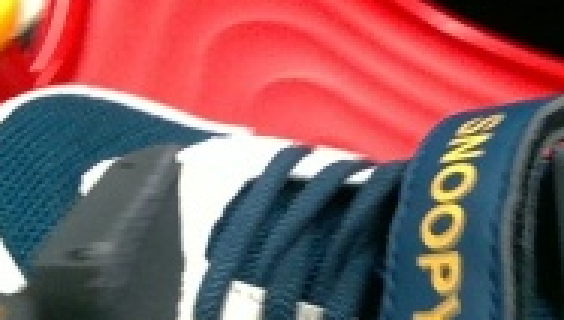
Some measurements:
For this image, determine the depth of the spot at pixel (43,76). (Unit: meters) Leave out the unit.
0.209
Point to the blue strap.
(450,252)
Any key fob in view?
no
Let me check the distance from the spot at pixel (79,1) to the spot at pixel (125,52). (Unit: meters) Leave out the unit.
0.024
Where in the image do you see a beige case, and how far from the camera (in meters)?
not in view
